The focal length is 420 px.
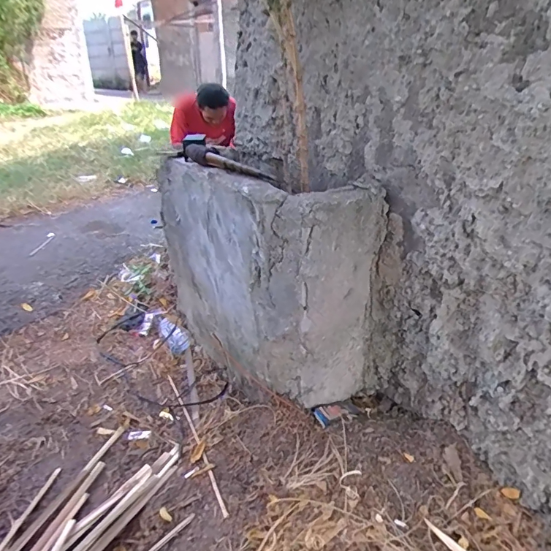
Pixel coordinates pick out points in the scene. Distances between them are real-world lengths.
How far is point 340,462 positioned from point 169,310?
2.836ft

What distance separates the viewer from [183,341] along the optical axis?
1.382 meters

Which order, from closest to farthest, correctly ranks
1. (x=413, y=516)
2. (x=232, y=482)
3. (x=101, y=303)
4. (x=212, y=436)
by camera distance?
(x=413, y=516), (x=232, y=482), (x=212, y=436), (x=101, y=303)

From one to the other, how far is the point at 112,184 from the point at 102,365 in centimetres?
169.7

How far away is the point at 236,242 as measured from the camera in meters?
0.959

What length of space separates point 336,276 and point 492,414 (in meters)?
0.412

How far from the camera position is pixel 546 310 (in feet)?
2.281

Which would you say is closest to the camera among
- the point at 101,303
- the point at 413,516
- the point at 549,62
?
the point at 549,62

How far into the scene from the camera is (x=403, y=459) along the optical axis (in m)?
0.910

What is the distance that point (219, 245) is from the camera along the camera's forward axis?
1038 mm

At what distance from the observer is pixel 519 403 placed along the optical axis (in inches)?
30.95

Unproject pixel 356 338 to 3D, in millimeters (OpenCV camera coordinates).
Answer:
(198, 155, 1035)

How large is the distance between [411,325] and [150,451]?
697 millimetres

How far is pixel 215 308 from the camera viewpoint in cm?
117.9

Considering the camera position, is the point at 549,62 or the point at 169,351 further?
the point at 169,351

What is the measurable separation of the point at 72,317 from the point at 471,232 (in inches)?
52.81

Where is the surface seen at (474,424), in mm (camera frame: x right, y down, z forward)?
(419, 314, 886)

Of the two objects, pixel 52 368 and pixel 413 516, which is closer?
pixel 413 516

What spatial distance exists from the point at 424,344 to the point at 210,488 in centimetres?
57.0

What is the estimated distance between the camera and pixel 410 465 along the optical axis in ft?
2.942

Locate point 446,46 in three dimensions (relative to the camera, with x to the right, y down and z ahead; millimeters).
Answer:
(291, -391, 719)

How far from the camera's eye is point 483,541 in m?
0.786

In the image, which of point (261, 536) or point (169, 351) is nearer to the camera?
point (261, 536)
